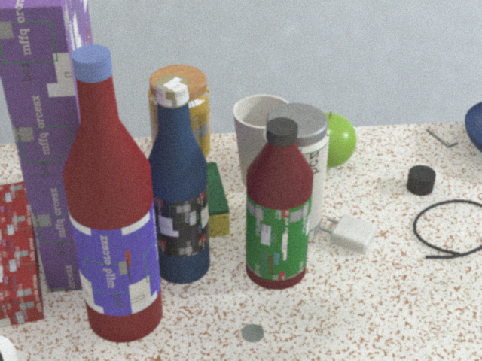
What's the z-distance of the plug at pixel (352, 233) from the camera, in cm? approx. 85.2 cm
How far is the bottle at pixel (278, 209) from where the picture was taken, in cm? approx. 73.8 cm
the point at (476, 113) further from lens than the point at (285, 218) yes
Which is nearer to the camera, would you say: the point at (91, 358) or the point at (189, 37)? the point at (91, 358)
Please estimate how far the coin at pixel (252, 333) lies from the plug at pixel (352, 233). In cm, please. approx. 17.3 cm
